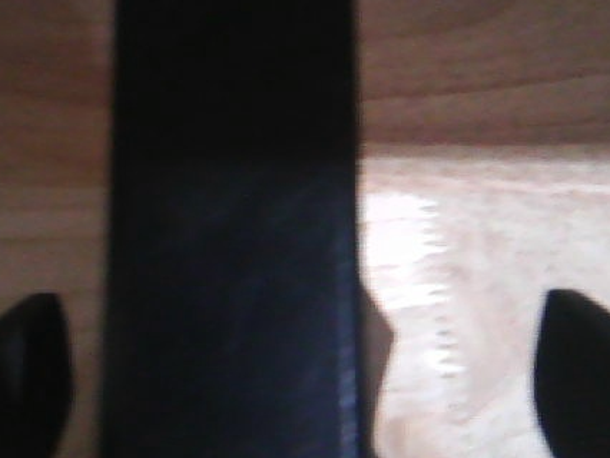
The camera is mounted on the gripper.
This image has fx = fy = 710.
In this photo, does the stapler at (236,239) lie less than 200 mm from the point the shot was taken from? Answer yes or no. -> yes
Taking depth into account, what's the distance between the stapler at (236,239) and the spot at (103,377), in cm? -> approx. 2.4 cm
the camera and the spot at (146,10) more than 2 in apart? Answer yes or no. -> yes
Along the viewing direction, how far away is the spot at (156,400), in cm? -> approx. 8.9 cm
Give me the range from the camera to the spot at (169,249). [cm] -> approx. 9.3 cm
